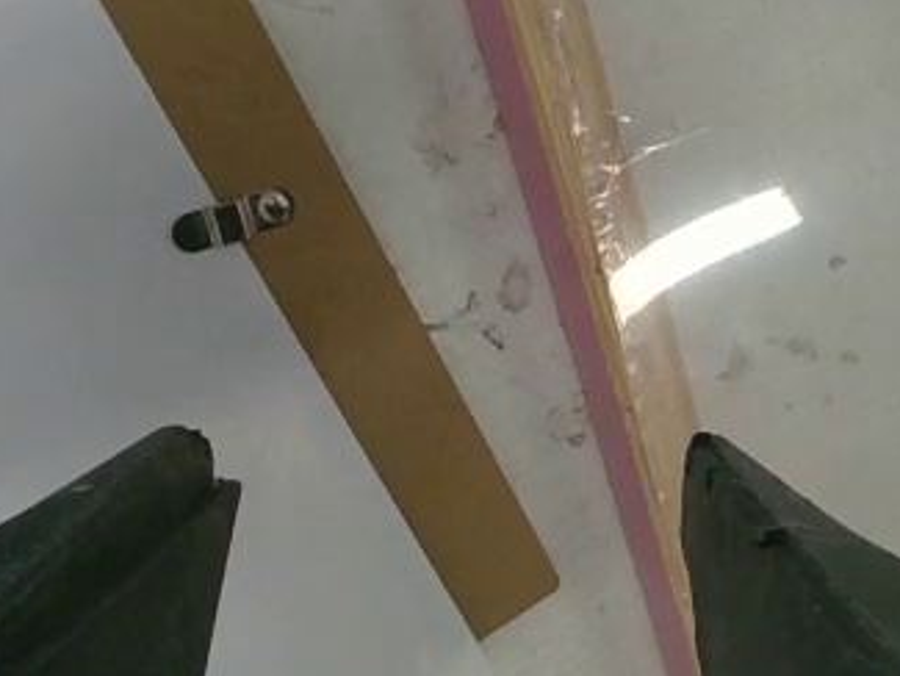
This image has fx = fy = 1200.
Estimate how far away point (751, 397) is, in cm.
26.8
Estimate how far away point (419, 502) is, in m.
0.245
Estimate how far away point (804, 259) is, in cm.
26.5
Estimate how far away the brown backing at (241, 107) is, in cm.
21.6
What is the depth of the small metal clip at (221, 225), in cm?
21.7
